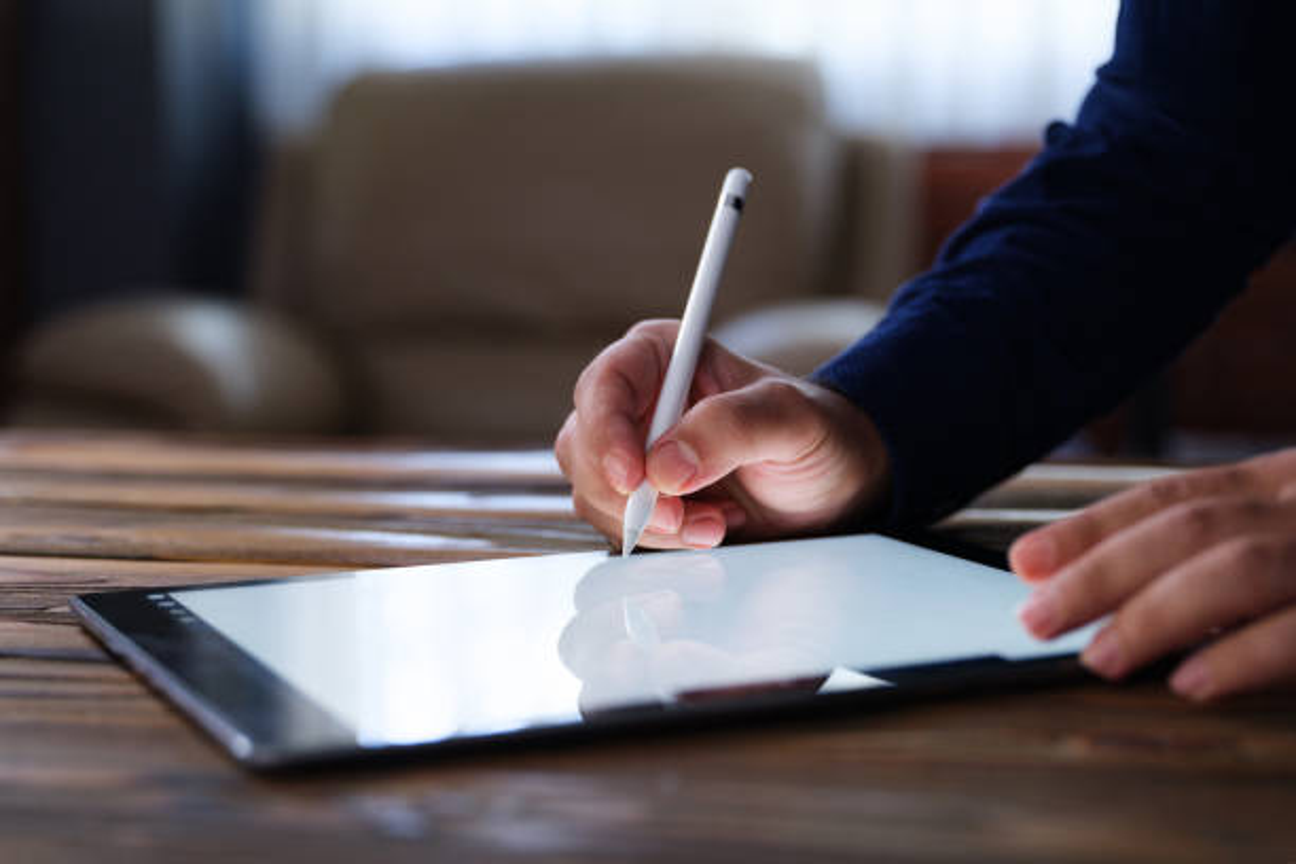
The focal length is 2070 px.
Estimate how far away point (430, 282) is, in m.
2.407
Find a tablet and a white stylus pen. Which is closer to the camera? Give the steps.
Tablet: pixel (572, 644), depth ≈ 59.6 cm
White stylus pen: pixel (689, 342), depth ≈ 79.5 cm
Compare the depths: 59.6 < 79.5
Closer: tablet
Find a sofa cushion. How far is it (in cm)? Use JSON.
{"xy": [566, 191], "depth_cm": 239.4}
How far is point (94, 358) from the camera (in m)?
2.055
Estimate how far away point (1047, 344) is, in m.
0.893
